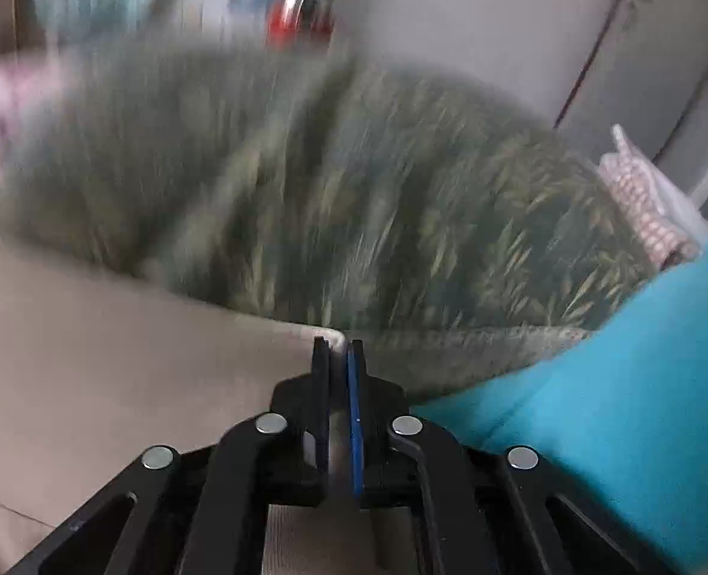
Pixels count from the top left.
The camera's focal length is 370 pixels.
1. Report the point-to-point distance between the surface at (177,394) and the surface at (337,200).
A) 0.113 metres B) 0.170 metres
A
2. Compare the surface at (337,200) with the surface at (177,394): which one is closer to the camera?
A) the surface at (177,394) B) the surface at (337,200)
A
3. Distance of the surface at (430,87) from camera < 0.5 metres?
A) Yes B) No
A
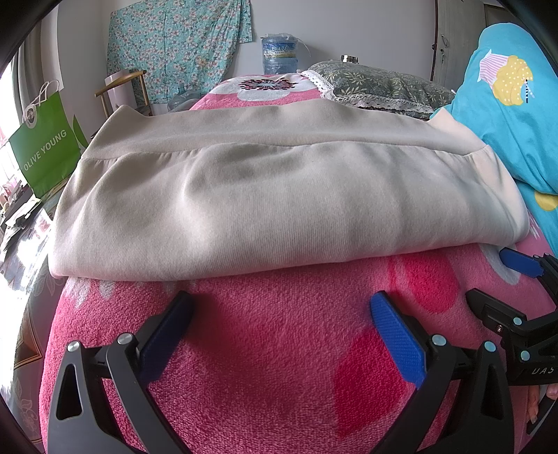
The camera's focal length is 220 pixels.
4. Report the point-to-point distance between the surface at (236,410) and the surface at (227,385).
0.011 metres
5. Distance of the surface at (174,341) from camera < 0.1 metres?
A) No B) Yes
B
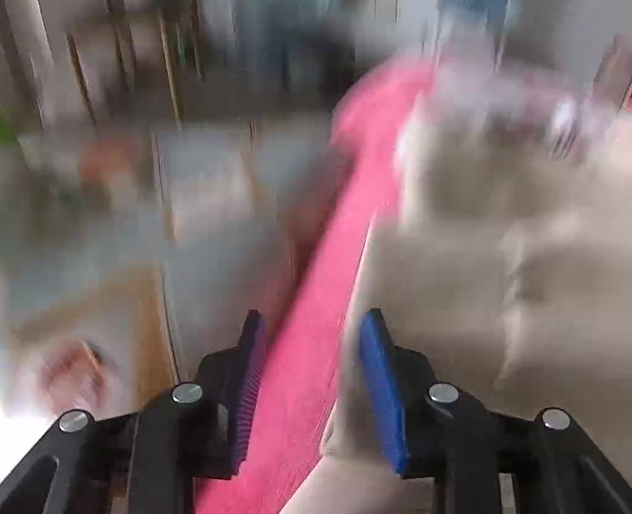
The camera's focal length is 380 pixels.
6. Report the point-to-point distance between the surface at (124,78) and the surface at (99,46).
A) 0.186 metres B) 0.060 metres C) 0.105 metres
A
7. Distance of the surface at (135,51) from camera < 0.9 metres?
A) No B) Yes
A
